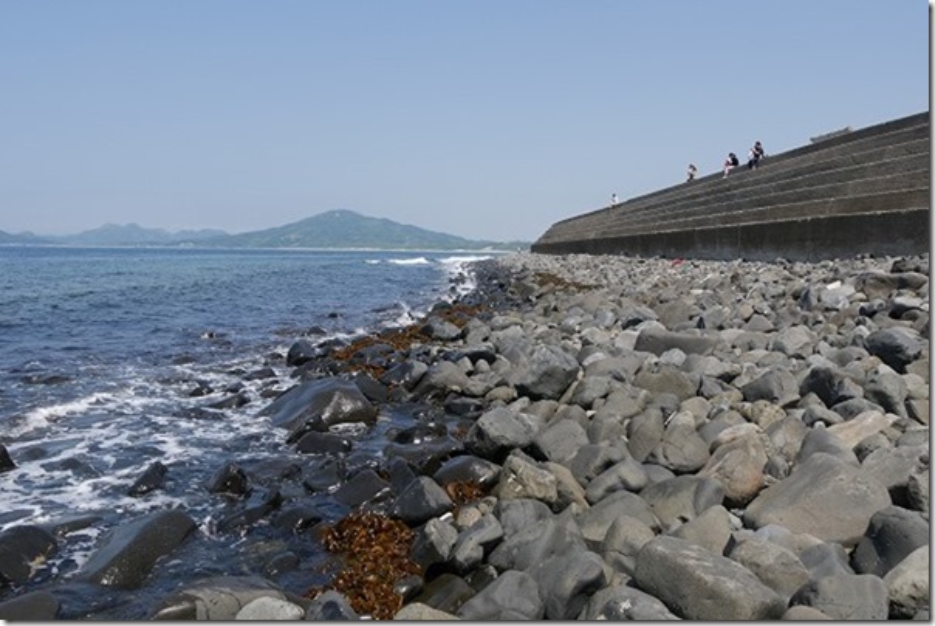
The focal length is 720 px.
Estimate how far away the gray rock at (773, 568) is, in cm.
294.9
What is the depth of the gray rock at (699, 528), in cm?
342.3
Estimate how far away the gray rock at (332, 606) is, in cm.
328.3
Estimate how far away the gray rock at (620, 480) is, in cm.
427.0
